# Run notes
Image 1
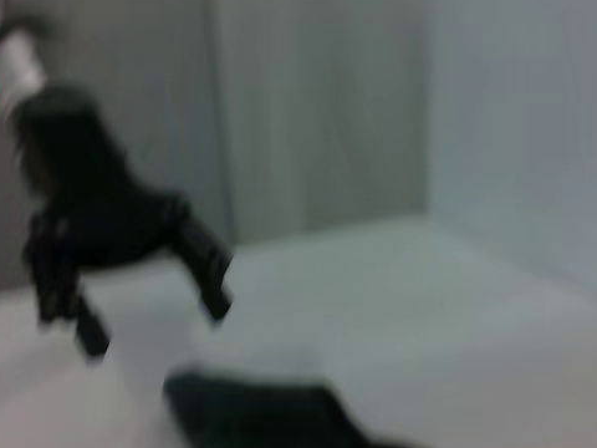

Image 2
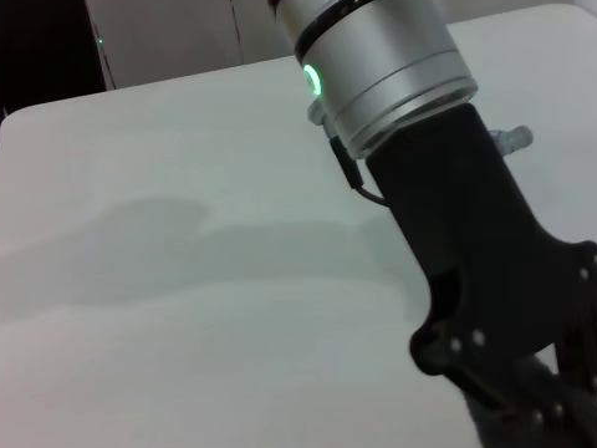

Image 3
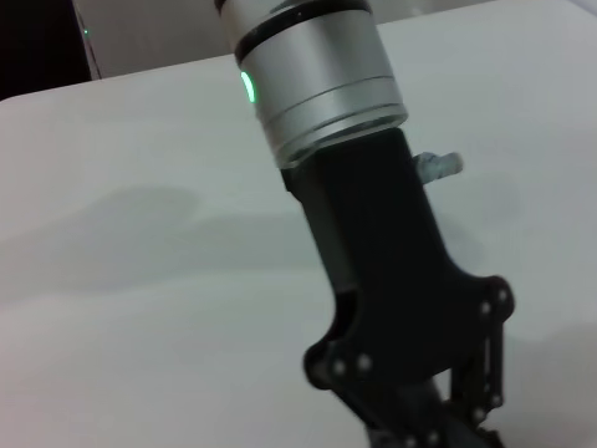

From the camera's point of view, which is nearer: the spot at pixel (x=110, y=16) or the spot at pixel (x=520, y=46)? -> The spot at pixel (x=520, y=46)
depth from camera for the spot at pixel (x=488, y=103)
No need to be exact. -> 0.61 m
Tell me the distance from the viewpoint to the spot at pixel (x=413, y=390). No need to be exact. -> 0.26 m
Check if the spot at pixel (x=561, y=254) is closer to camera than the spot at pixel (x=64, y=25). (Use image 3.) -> Yes
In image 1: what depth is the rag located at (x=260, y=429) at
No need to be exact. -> 0.43 m
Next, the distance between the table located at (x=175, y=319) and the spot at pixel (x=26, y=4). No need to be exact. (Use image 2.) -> 0.91 m
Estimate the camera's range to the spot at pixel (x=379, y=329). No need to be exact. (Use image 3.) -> 0.26 m
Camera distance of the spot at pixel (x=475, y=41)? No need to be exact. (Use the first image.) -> 0.72 m
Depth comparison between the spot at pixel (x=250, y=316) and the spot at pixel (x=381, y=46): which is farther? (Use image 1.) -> The spot at pixel (x=381, y=46)
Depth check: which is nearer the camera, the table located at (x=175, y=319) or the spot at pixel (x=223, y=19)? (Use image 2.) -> The table located at (x=175, y=319)
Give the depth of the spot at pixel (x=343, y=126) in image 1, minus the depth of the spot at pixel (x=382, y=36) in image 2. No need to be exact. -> 1.02 m
